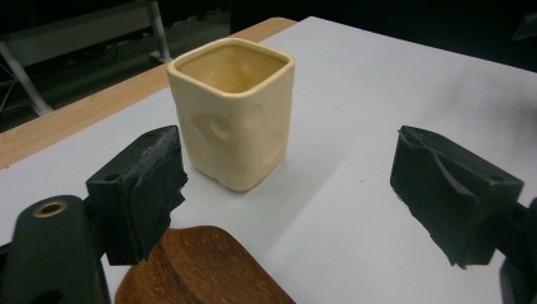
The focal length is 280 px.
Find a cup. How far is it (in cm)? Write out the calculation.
Pixel: (232, 77)
Edge pixels: (221, 183), (233, 39)
Size in the image = sqrt((233 - 221)^2 + (183 - 39)^2) = 144 px
Actual size: about 13.2 cm
Distance from the camera = focal length * actual size / size in the image = 280 * 13.2 / 144 = 25.7 cm
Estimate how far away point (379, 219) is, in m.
0.245
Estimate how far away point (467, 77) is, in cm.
42.5
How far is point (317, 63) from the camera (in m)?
0.453
